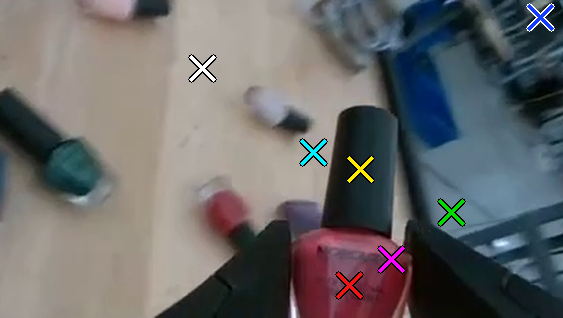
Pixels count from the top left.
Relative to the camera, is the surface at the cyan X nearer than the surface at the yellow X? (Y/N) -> N.
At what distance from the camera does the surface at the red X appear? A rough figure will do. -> Approximately 9 centimeters.
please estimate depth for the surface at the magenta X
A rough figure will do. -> Approximately 9 centimeters.
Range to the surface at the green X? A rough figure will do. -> Approximately 297 centimeters.
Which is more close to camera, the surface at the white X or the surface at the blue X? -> The surface at the white X.
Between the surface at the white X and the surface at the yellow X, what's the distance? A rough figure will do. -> Approximately 24 centimeters.
